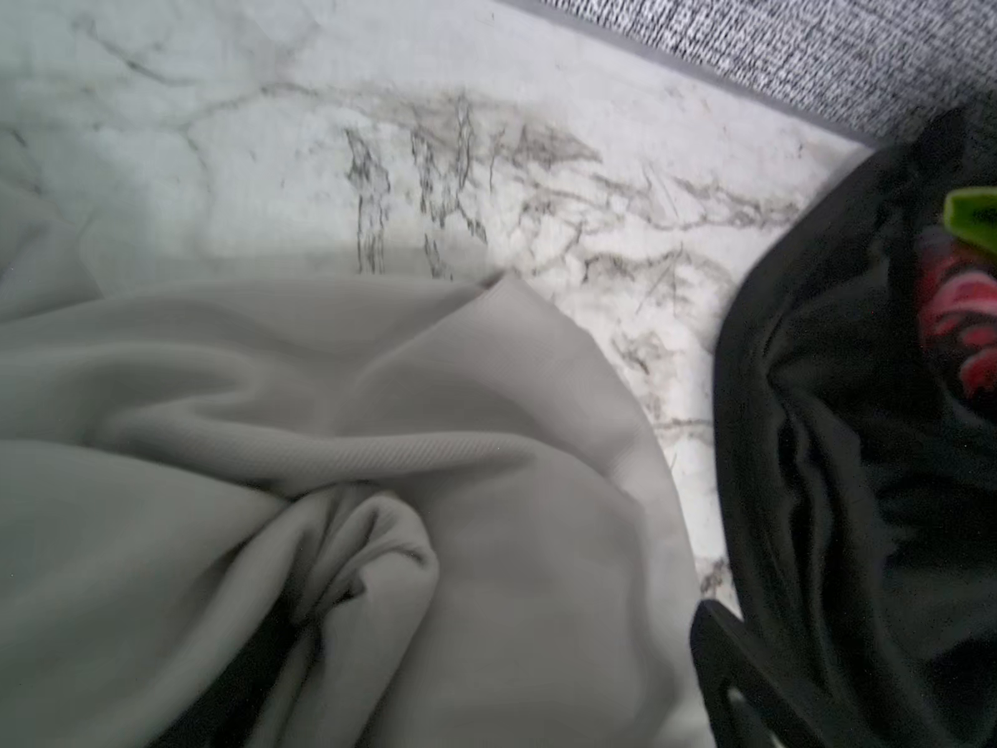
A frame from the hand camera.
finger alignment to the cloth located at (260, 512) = left 56 millimeters, up 14 millimeters
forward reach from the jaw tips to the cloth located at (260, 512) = 19 millimeters
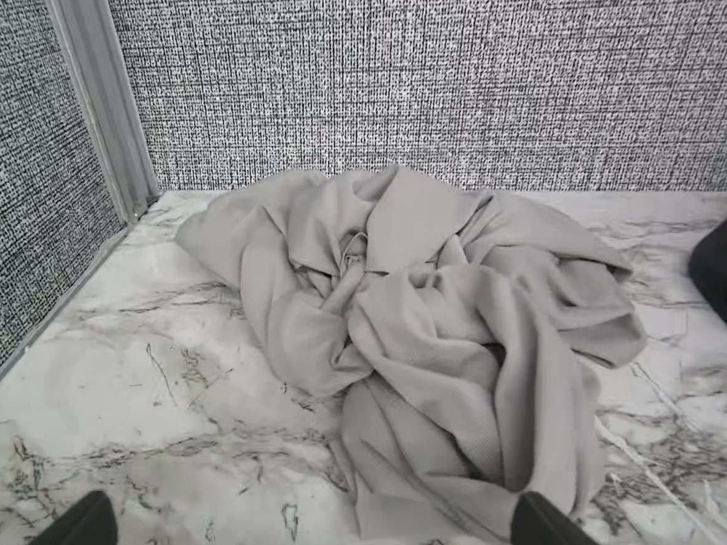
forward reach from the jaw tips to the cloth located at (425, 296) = 120 millimeters
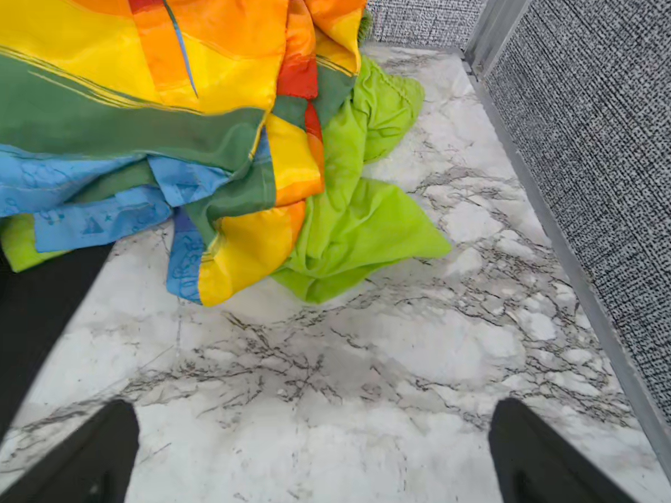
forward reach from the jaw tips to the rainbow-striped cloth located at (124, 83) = 188 millimeters
